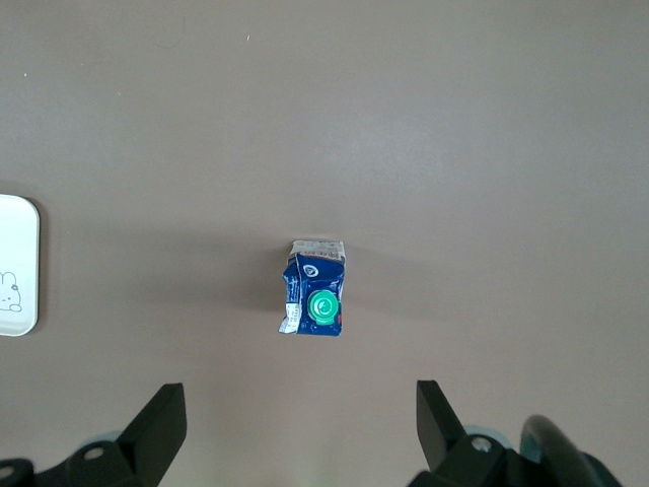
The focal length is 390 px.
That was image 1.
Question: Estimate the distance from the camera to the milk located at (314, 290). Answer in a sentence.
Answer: The milk located at (314, 290) is at a depth of 413 millimetres.

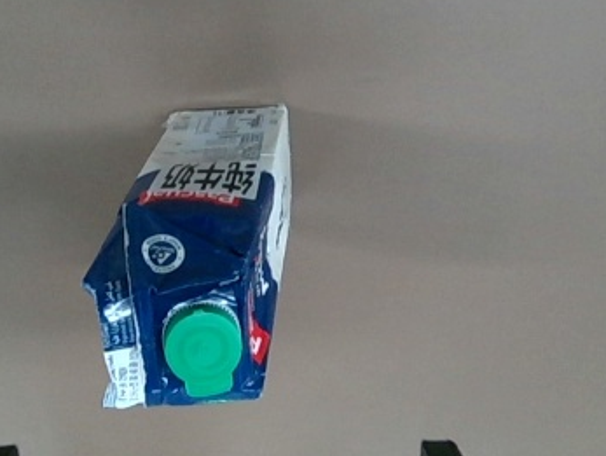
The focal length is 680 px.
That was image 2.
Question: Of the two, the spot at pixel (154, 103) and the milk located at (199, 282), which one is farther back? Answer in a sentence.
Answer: Of the spot at pixel (154, 103) and the milk located at (199, 282), the more distant from the viewpoint is the spot at pixel (154, 103).

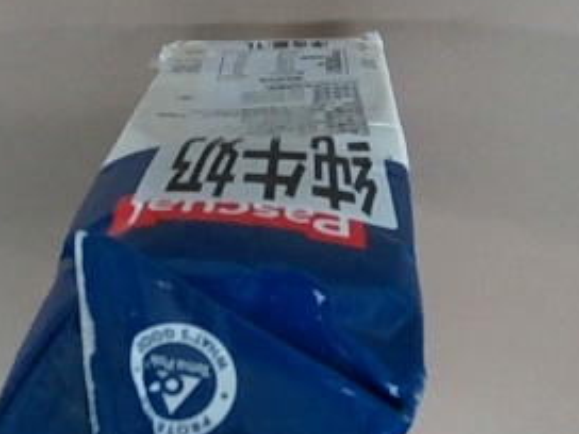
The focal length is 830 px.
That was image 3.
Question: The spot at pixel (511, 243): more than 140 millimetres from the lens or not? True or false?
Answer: true

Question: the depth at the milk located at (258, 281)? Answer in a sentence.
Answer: From the viewpoint of this photo, the milk located at (258, 281) is 127 millimetres away.

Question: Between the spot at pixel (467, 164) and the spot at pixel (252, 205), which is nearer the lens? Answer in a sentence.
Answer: In the comparison between the spot at pixel (252, 205) and the spot at pixel (467, 164), the closer to the camera is the spot at pixel (252, 205).

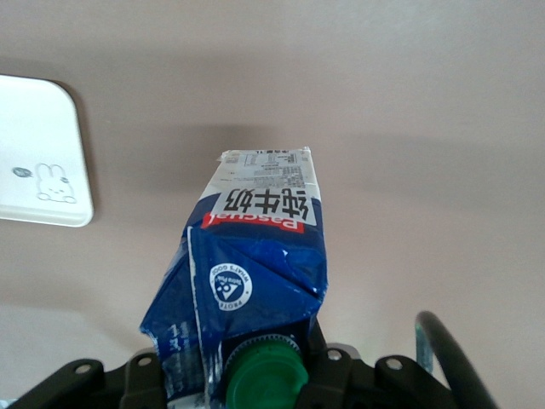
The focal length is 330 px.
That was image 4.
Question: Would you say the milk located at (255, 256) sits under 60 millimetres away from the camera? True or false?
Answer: false

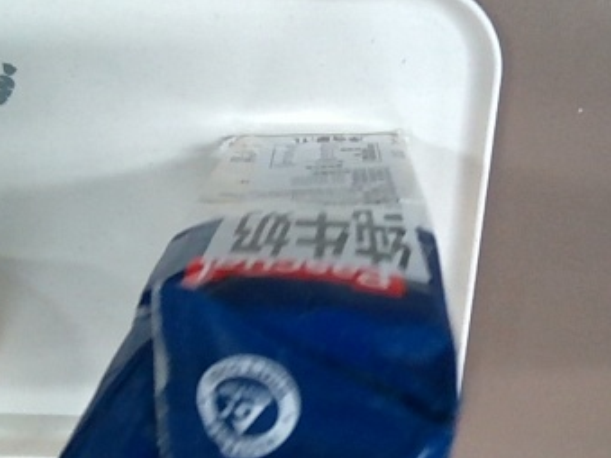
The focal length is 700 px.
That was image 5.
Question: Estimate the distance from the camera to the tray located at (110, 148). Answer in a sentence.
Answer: The picture puts the tray located at (110, 148) at a depth of 287 millimetres.

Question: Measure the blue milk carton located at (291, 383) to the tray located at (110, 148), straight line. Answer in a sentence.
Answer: The Euclidean distance from the blue milk carton located at (291, 383) to the tray located at (110, 148) measures 194 millimetres.

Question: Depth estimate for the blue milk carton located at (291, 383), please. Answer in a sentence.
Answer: The z-distance from the camera to the blue milk carton located at (291, 383) is 119 millimetres.

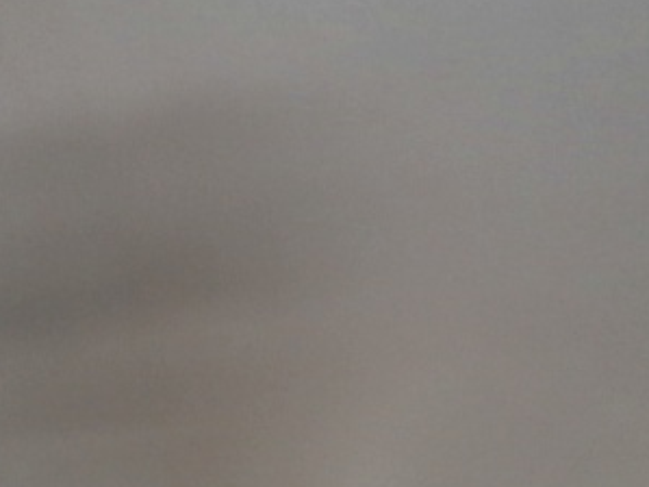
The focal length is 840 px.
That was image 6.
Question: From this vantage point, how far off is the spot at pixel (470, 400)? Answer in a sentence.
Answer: Looking through the camera, the spot at pixel (470, 400) is about 651 millimetres away.

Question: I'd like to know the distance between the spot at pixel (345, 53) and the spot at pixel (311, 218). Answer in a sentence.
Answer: The 3D distance between the spot at pixel (345, 53) and the spot at pixel (311, 218) comes to 118 millimetres.

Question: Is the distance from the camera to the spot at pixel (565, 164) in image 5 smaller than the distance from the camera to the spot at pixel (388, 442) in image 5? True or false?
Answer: false

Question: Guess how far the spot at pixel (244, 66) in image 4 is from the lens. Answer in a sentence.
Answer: The z-distance from the camera to the spot at pixel (244, 66) in image 4 is 402 millimetres.

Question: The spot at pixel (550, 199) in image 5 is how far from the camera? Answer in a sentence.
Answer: In camera coordinates, the spot at pixel (550, 199) in image 5 has a depth of 296 millimetres.

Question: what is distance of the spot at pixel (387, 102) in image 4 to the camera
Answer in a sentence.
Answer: The spot at pixel (387, 102) in image 4 is at a depth of 412 millimetres.

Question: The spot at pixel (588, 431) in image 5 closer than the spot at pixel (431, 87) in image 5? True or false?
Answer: false

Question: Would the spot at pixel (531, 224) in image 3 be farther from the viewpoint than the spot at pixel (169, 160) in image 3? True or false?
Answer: true

